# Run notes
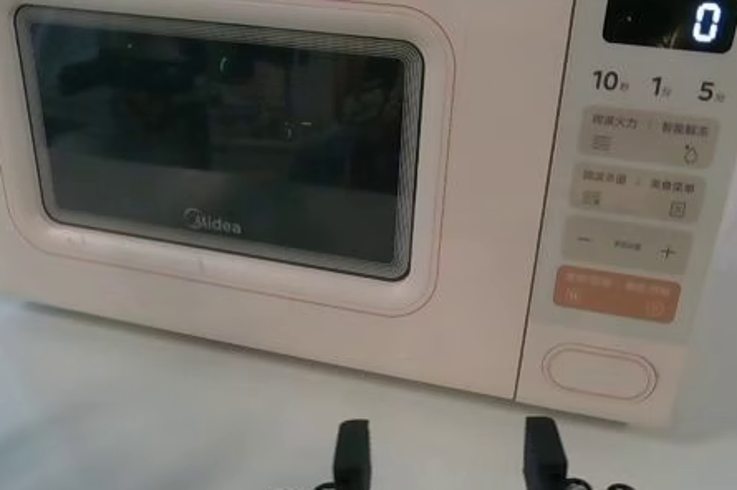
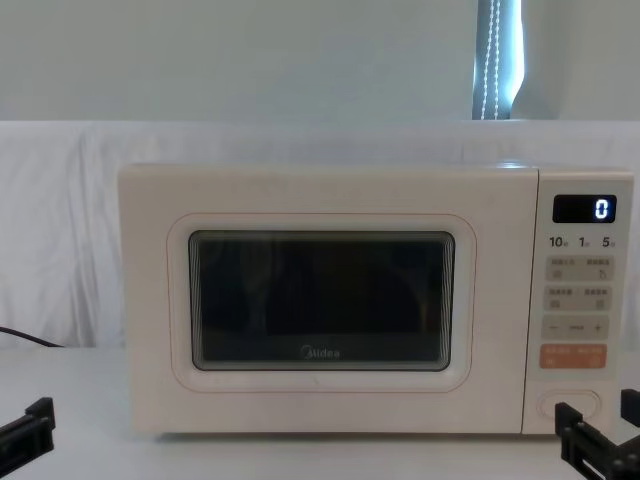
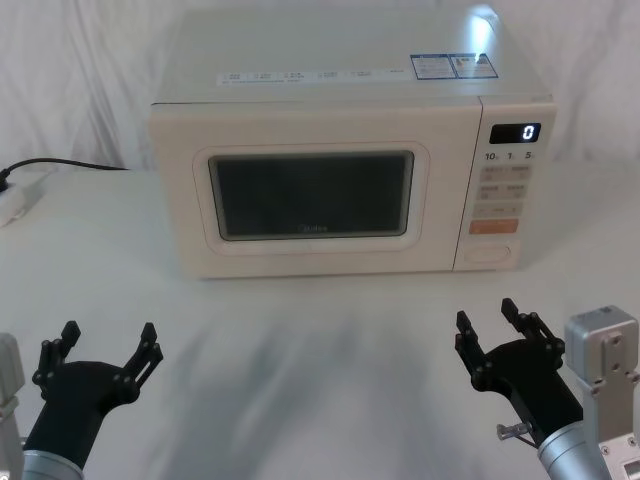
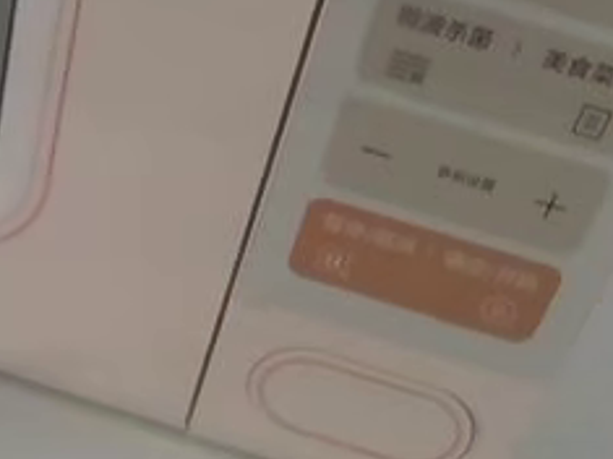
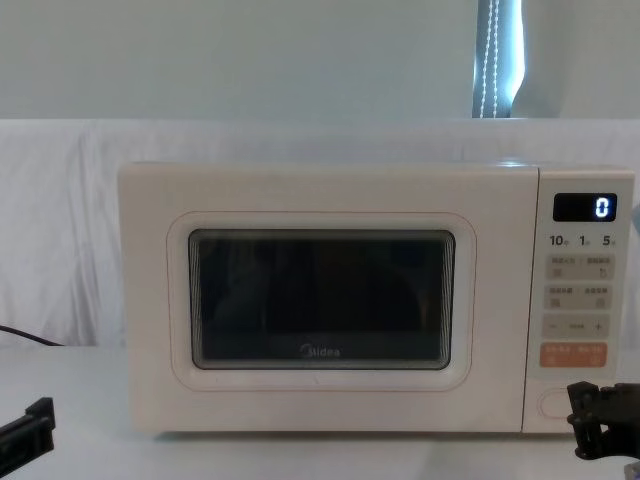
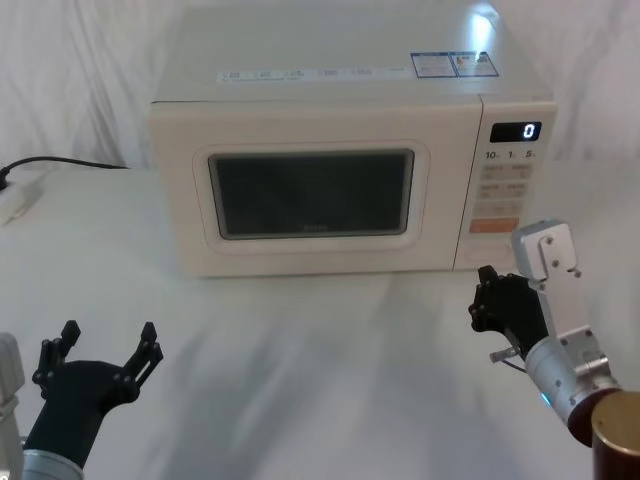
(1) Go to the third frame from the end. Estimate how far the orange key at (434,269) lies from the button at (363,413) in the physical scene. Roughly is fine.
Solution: That's roughly 48 mm.
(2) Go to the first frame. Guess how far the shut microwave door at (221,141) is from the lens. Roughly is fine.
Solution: Looks like 351 mm.
